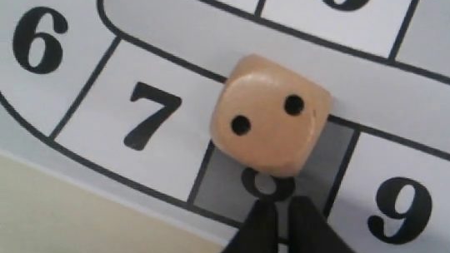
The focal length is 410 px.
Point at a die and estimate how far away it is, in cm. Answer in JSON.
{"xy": [271, 112], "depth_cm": 11.4}
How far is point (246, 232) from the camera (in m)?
0.094
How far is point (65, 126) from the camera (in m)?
0.148
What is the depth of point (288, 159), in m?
0.116
